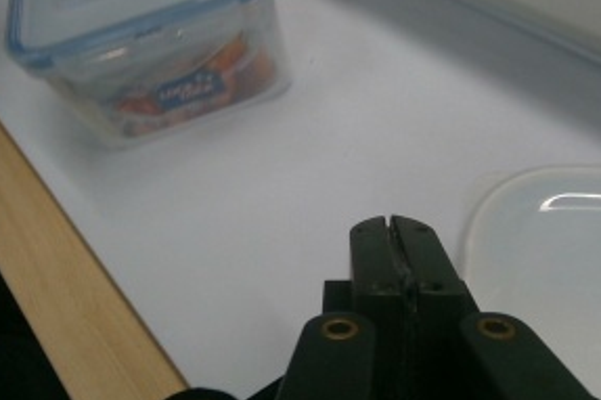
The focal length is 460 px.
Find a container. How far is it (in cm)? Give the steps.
Position in the image: (156, 51)
Edge pixels: (17, 60), (283, 60)
Span in the image = 283 - 17 = 266 px
True span ≈ 11.8 cm
Depth = focal length × true span / span in the image = 460 × 11.8 / 266 = 20.4 cm
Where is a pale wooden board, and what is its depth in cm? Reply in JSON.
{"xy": [116, 371], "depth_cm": 19.5}
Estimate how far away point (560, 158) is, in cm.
21.3
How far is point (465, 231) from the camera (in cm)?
19.4
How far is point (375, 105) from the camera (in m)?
0.245
